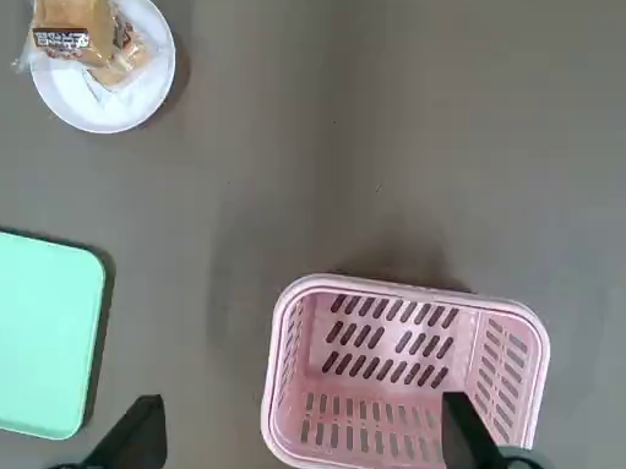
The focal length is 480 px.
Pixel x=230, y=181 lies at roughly 0.614 m from the camera.
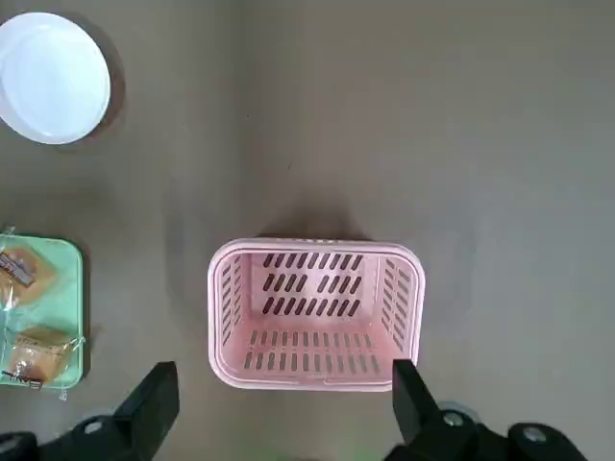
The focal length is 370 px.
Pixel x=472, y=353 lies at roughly 0.652 m from the camera.
